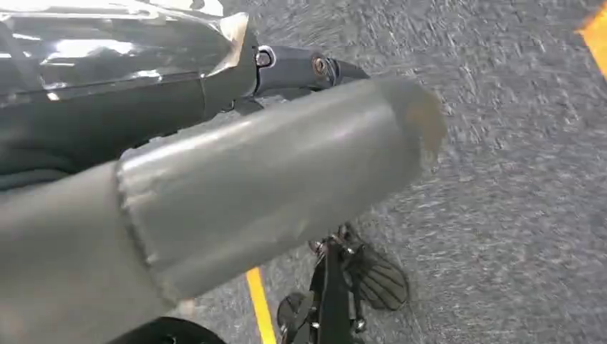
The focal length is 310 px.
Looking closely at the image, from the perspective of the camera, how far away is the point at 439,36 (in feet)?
0.526

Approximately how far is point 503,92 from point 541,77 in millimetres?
16

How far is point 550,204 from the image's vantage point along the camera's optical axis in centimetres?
13.8

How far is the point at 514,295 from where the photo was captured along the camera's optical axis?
14.4 cm

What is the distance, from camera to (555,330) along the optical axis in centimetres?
13.7

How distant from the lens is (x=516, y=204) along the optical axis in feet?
0.472

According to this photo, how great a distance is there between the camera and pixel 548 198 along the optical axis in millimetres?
139

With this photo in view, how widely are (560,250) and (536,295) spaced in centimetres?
2.4

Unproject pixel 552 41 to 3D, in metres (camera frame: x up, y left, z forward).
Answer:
(0.060, -0.111, 0.138)

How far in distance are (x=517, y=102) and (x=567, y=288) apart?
87 mm

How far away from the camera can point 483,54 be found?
5.92 inches

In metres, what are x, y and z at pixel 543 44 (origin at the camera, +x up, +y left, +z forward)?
(0.060, -0.108, 0.139)

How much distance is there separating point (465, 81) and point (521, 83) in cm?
2.4

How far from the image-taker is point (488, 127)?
149 mm

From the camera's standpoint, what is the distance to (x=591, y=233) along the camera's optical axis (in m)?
0.132

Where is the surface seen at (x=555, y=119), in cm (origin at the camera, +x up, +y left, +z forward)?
(2.5, -11.2, 13.8)

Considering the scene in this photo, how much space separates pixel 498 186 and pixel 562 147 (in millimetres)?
31

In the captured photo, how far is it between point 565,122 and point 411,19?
91 millimetres
